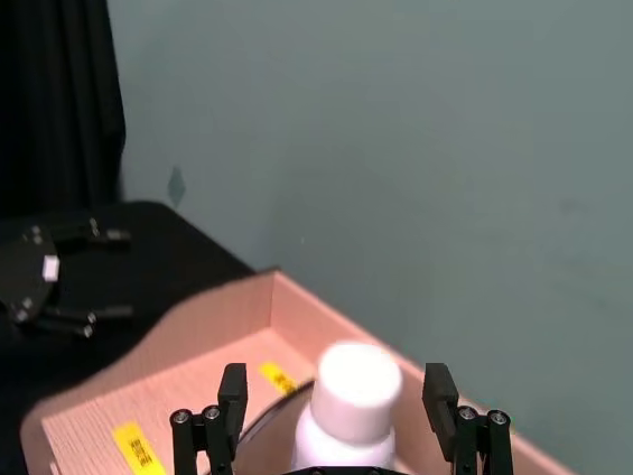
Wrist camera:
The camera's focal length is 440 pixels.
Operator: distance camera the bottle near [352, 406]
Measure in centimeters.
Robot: 16.6
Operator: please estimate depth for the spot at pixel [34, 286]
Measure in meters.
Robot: 0.306
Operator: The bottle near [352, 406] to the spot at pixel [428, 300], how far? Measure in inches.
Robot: 10.7
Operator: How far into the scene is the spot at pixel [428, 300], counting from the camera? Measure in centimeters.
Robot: 42.2
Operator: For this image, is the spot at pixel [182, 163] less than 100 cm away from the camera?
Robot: Yes
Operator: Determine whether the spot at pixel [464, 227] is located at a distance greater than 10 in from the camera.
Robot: Yes
